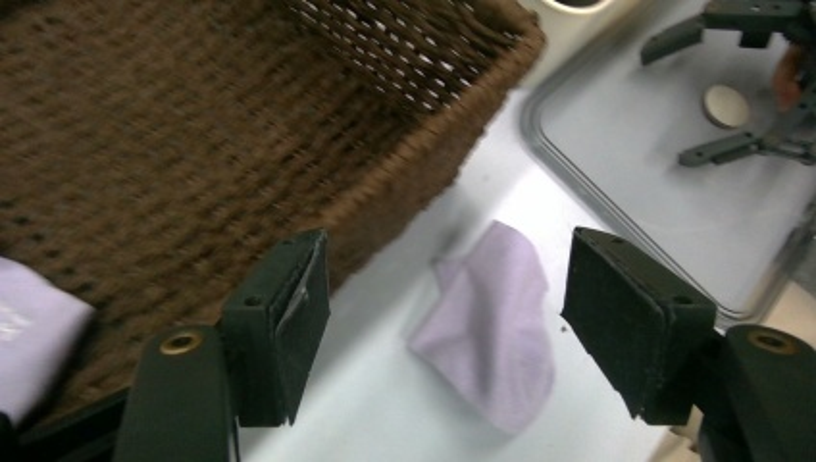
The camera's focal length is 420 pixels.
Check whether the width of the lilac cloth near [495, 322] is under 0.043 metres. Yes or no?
no
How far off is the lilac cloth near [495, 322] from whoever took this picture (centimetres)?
~23.5 centimetres
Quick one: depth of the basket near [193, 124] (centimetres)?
~23.9 centimetres
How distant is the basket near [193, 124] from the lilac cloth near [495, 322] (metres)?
~0.206 metres
